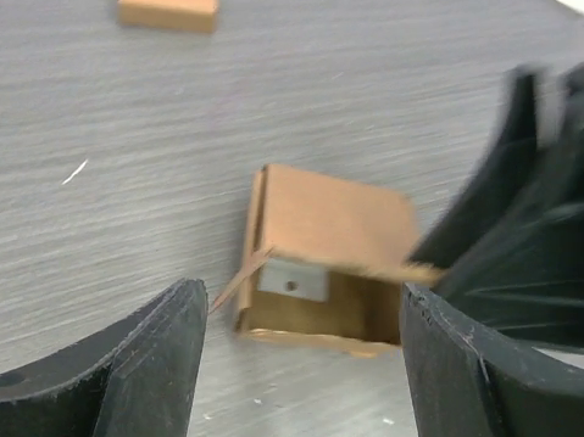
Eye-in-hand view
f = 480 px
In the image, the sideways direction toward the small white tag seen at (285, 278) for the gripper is left.
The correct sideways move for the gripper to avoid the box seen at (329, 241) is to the left.
